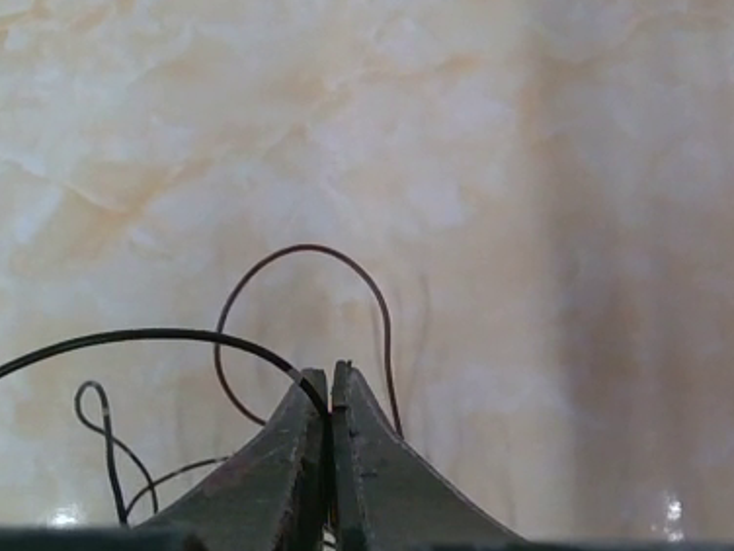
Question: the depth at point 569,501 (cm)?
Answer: About 23.3 centimetres

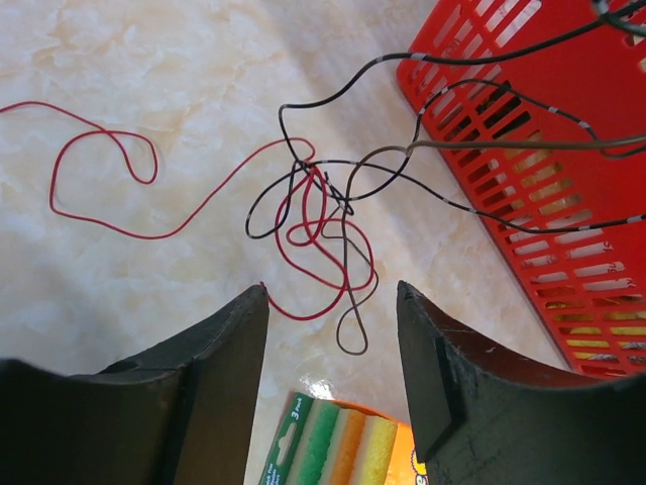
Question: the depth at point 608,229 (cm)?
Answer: About 30.3 centimetres

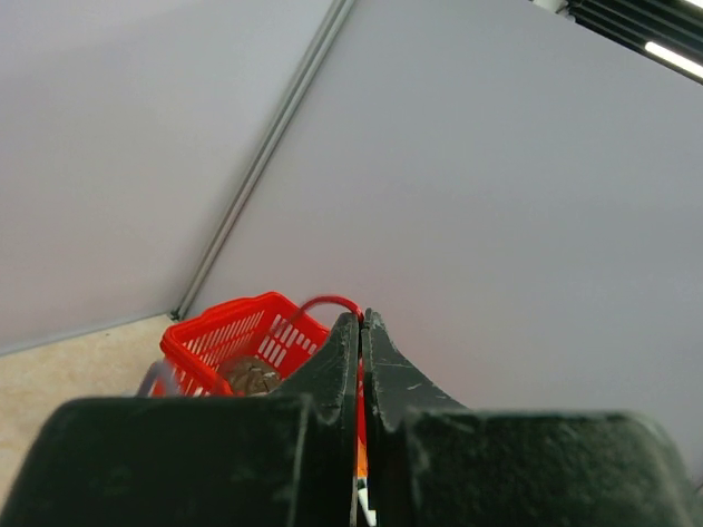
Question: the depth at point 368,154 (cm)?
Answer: About 88.3 centimetres

